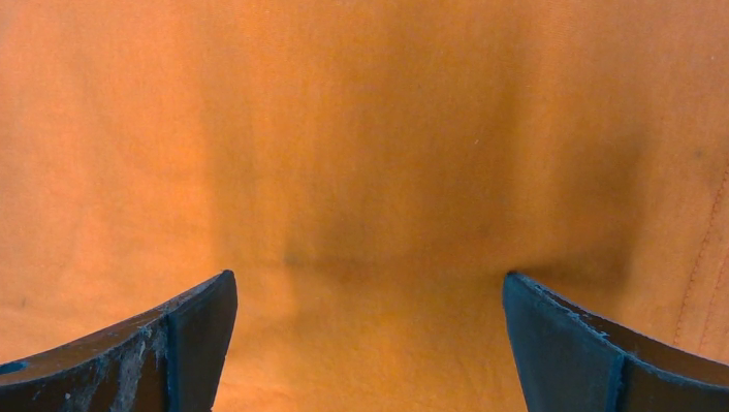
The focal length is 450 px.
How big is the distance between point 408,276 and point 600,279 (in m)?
0.063

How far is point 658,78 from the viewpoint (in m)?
0.123

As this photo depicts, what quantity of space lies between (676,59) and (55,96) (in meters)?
0.244

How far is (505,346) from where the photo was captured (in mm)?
151

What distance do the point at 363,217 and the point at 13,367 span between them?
4.21 inches

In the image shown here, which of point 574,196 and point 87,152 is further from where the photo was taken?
point 87,152

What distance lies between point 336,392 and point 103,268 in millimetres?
127

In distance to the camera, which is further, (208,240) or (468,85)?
(208,240)

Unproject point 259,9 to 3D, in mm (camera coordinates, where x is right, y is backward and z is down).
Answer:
(-38, -165, -71)

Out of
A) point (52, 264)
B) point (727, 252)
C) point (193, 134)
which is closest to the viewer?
point (727, 252)

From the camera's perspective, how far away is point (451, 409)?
162mm

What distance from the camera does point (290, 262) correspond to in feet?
0.580

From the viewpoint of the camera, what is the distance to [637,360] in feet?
0.250

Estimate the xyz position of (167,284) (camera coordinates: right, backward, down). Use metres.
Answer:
(-0.088, -0.202, 0.035)

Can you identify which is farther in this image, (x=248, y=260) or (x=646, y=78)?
(x=248, y=260)

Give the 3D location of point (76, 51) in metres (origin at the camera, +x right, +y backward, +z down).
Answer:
(-0.125, -0.200, -0.067)

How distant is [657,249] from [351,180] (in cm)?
10.1

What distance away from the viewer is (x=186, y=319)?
11.0 centimetres

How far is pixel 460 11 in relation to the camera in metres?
0.140

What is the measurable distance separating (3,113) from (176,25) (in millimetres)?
114

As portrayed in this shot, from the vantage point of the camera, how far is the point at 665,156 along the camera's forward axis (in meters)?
0.125

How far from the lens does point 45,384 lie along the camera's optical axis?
0.065 m

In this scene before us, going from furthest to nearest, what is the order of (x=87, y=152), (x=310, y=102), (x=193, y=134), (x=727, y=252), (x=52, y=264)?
(x=52, y=264)
(x=87, y=152)
(x=193, y=134)
(x=310, y=102)
(x=727, y=252)
